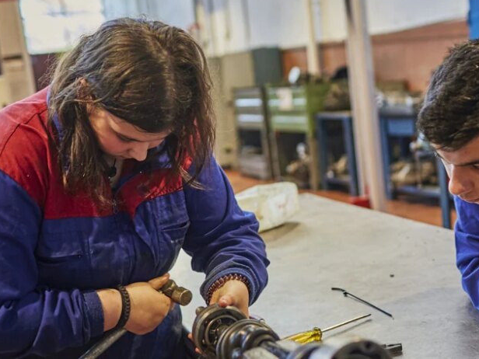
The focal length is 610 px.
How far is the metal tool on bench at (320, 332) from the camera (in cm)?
108.6
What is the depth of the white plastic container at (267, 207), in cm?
196.1
